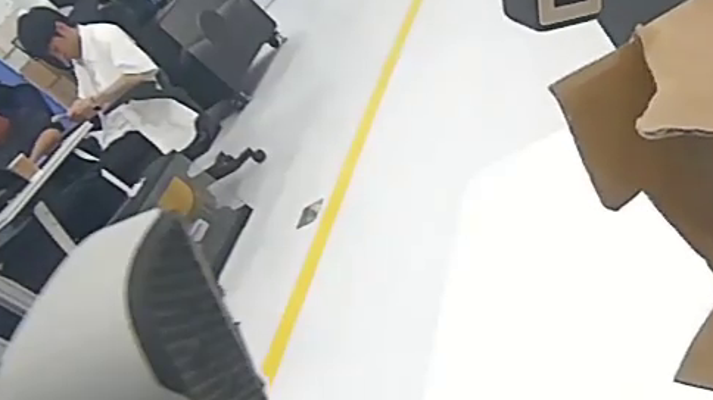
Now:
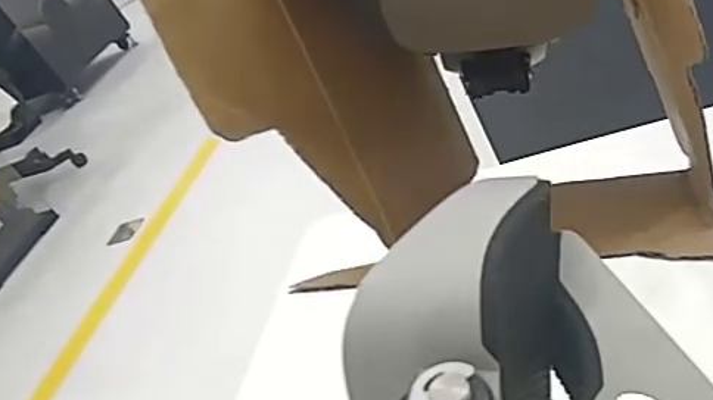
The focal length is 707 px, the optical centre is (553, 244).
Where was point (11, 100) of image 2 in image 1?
[192, 113]
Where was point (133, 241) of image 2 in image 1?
[317, 221]
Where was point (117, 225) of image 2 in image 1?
[301, 209]
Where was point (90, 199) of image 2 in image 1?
[275, 189]
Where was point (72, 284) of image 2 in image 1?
[274, 268]
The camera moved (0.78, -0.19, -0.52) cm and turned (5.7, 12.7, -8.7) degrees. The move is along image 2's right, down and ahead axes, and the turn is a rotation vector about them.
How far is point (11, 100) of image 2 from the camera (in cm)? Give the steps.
In image 1: (192, 113)
Lens distortion: too large to triangulate
Estimated depth ≈ 289.6 cm
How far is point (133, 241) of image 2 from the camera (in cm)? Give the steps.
In image 1: (317, 221)
Lens distortion: too large to triangulate
Estimated depth ≈ 239.1 cm
